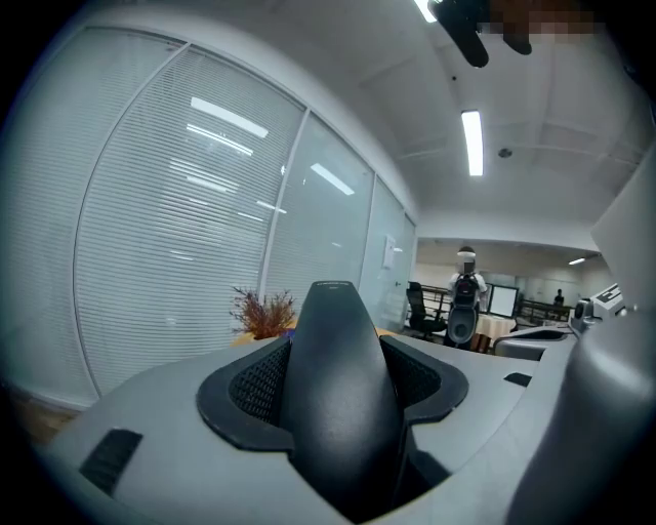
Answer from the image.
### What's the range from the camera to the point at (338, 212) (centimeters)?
130.0 cm.

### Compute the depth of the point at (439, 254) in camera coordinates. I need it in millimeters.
3451 mm.

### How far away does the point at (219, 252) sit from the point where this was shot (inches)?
27.5 in.

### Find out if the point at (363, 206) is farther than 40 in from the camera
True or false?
True.

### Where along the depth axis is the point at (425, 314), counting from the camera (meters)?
2.243 m.

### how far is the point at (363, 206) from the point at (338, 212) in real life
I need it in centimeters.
40.6 cm.

